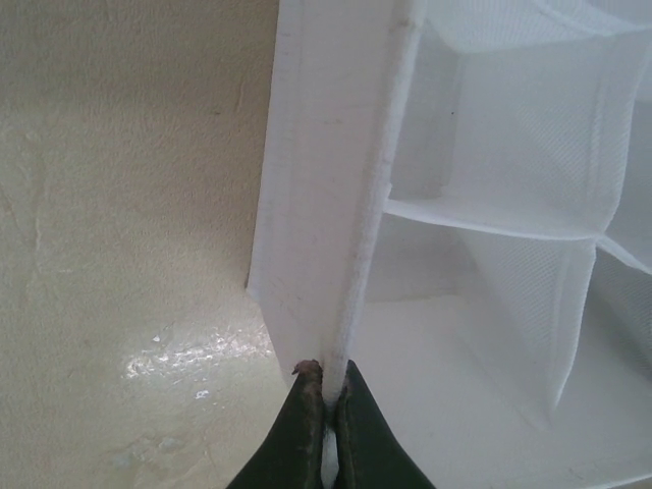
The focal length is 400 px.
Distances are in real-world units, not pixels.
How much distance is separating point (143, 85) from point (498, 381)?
6.41 inches

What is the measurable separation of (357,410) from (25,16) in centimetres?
14.3

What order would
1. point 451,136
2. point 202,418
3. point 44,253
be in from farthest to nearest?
point 202,418 > point 451,136 > point 44,253

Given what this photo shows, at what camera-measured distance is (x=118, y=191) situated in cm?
14.1

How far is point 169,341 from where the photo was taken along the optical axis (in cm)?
16.6

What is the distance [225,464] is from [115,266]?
116 mm

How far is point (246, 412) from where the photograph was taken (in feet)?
0.627

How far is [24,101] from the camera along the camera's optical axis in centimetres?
12.3

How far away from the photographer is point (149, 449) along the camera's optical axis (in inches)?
7.02

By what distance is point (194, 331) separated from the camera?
168 mm

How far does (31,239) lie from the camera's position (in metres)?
0.135

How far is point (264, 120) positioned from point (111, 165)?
57 millimetres

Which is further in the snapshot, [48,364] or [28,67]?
[48,364]

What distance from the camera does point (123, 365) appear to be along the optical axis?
0.530 feet

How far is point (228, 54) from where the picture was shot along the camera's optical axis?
140 millimetres

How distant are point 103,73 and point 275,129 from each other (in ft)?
0.194

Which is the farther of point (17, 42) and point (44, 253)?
point (44, 253)

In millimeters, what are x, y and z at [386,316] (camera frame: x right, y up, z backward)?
(27, -31, -168)

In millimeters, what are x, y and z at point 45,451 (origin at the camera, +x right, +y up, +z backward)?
(-113, -86, -161)

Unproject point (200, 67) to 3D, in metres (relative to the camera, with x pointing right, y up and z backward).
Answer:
(-0.043, 0.061, -0.138)

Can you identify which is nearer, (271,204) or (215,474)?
(271,204)

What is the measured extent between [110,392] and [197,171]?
3.89 inches

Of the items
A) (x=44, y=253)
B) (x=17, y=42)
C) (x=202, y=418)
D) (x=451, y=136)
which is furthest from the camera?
(x=202, y=418)
